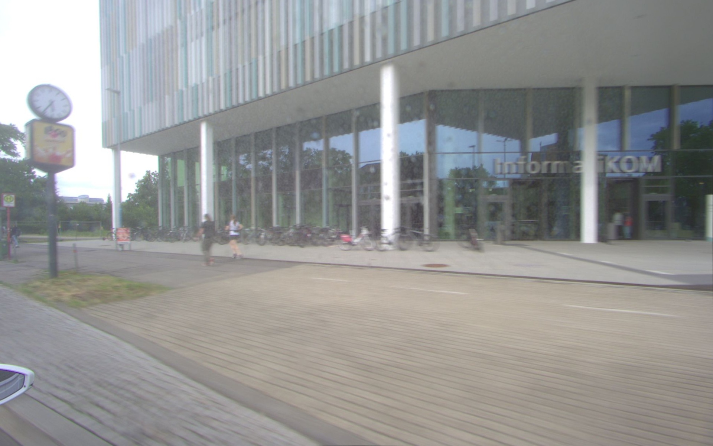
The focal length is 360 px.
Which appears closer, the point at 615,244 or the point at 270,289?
the point at 270,289

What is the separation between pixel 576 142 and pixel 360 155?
11911mm

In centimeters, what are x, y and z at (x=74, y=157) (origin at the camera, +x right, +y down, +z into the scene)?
(-833, -206, 1073)

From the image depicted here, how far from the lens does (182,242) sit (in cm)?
2590

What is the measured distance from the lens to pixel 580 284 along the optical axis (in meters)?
7.57

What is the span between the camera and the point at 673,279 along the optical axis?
7.97 metres

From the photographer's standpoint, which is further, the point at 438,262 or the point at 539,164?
the point at 539,164

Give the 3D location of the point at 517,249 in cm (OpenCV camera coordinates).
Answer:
(655, 77, 1488)

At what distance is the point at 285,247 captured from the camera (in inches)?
733

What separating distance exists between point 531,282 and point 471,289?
1601 millimetres

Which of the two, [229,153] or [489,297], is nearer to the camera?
[489,297]

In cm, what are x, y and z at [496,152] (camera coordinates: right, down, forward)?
(740, -394, 1939)

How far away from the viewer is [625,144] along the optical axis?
1909 centimetres

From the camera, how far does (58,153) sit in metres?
10.4

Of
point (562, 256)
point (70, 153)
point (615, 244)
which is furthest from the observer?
point (615, 244)

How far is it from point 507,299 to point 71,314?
25.2 ft

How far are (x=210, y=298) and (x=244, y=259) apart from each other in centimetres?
704

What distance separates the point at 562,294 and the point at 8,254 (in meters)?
25.5

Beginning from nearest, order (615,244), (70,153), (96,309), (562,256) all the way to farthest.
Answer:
1. (96,309)
2. (70,153)
3. (562,256)
4. (615,244)

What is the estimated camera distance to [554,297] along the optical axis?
6.44 meters

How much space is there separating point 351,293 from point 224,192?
2610 centimetres

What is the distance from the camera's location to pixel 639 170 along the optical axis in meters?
19.2

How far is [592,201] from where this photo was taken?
702 inches
